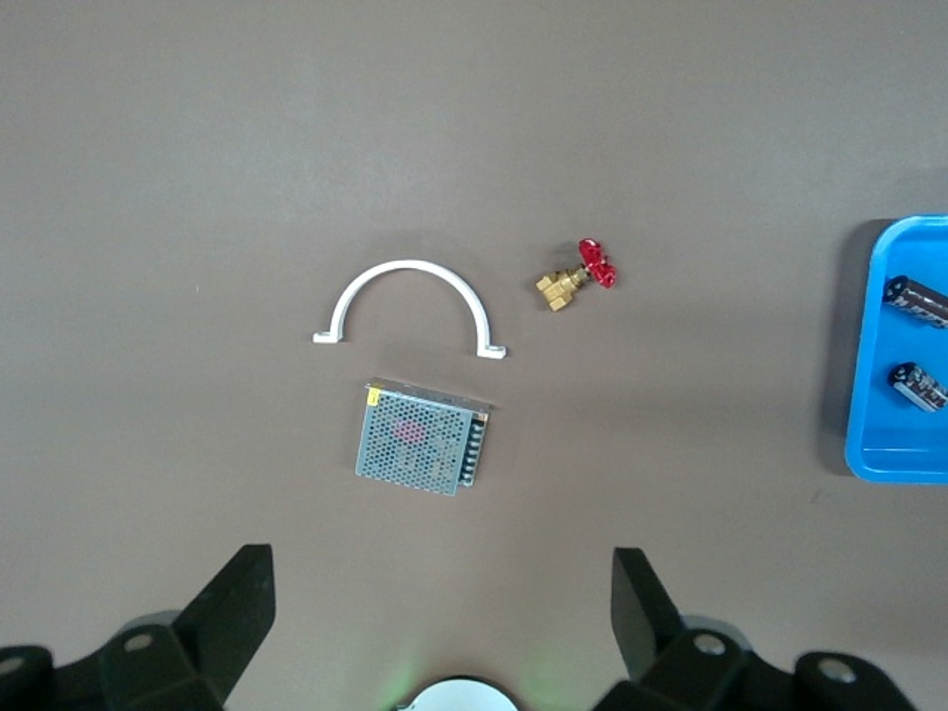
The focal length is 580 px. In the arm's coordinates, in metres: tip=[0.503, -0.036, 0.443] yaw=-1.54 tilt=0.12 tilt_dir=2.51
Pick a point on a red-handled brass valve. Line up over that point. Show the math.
Red-handled brass valve: at (557, 288)
Spot straight below the gripper: (500, 342)
Error right in the image ~ 0.058 m
Error up in the image ~ 0.057 m
Image right, in the arm's axes = (cos(yaw), sin(yaw)) = (cos(-1.54), sin(-1.54)) = (0.031, -1.000)
Image up, in the arm's axes = (-sin(yaw), cos(yaw)) = (1.000, 0.031)
Move = error right * image right + error up * image up = 0.058 * (0.031, -1.000) + 0.057 * (1.000, 0.031) = (0.059, -0.056) m
New position = tip + move = (0.503, -0.036) + (0.059, -0.056) = (0.562, -0.092) m
Length of the move = sqrt(0.059**2 + (-0.056)**2) = 0.081 m
Lined up to begin with (within 0.02 m)? 0.081 >= 0.02, so no
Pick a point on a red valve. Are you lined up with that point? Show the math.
Red valve: at (597, 262)
Spot straight below the gripper: (500, 342)
Error right in the image ~ 0.095 m
Error up in the image ~ 0.081 m
Image right, in the arm's axes = (cos(yaw), sin(yaw)) = (cos(-1.54), sin(-1.54)) = (0.031, -1.000)
Image up, in the arm's axes = (-sin(yaw), cos(yaw)) = (1.000, 0.031)
Move = error right * image right + error up * image up = 0.095 * (0.031, -1.000) + 0.081 * (1.000, 0.031) = (0.084, -0.092) m
New position = tip + move = (0.503, -0.036) + (0.084, -0.092) = (0.587, -0.128) m
Length of the move = sqrt(0.084**2 + (-0.092)**2) = 0.125 m
Lined up (within 0.02 m)? 0.125 >= 0.02, so no
